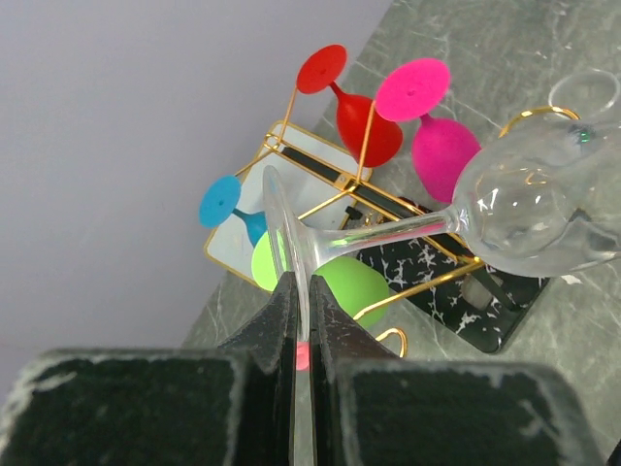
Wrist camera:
If you measured straight from the point at column 92, row 323 to the point at column 359, row 294 with a ruler, what would you get? Answer in a sentence. They're about 22.0 in apart.
Kindly provide the distance between the point at column 348, row 212 and the point at column 350, row 243. Tell me briefly. Roughly 21.1 in in a straight line.
From where this photo was taken, how far away is the point at column 129, row 99? Answer in a sentence. The camera is 24.1 in from the point at column 129, row 99.
how far away is the point at column 529, row 281 from the camera in this shot
Answer in a sentence. I'd estimate 19.2 in.
